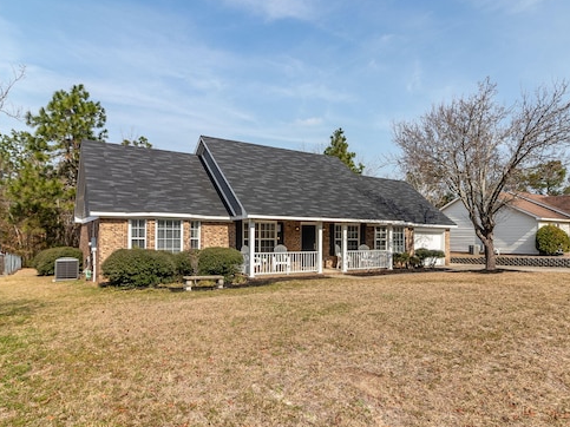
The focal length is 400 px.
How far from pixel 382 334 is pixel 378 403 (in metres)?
3.02

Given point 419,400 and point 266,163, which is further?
point 266,163

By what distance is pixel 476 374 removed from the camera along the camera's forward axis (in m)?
5.52

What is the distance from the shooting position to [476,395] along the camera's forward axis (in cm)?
484

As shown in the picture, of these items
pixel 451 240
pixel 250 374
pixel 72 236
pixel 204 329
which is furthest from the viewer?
pixel 451 240

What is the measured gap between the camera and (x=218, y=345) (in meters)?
6.97

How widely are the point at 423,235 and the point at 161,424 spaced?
896 inches

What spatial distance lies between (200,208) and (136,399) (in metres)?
13.5

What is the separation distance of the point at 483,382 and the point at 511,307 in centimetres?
565

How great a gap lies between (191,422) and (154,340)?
343 centimetres

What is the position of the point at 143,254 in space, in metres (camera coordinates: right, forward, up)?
(-5.04, 14.43, -1.46)

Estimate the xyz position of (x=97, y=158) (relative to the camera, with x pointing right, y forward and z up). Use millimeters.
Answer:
(-8522, 18579, 2483)

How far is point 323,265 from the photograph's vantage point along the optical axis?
20.7 m

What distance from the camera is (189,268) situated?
15634 mm

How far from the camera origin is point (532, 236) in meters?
30.9

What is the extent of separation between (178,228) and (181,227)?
0.37 feet

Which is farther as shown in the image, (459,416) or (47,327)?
(47,327)

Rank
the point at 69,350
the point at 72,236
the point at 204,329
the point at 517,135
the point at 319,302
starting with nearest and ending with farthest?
the point at 69,350 < the point at 204,329 < the point at 319,302 < the point at 517,135 < the point at 72,236

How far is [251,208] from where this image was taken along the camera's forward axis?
56.4ft

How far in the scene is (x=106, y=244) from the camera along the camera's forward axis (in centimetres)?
1597

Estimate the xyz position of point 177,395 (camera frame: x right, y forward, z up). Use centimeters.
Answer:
(-131, 490, -223)

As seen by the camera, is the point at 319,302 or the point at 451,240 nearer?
the point at 319,302

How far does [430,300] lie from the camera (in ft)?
36.1
